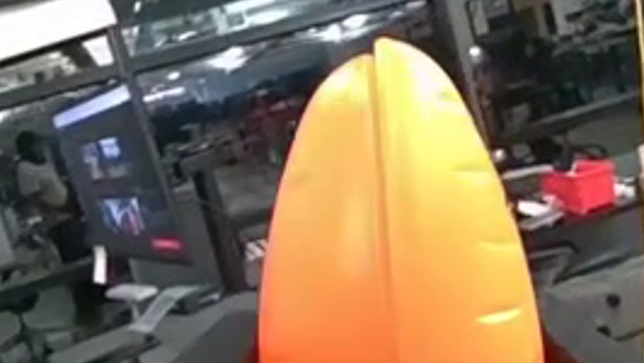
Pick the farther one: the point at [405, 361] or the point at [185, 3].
The more distant is the point at [185, 3].
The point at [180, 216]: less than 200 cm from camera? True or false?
True.
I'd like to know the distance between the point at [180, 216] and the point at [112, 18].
That's roughly 256 cm.
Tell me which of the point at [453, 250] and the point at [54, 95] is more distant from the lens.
Farther: the point at [54, 95]
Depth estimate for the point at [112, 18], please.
It's about 363 cm away.
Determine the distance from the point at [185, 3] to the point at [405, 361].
Around 379 cm.
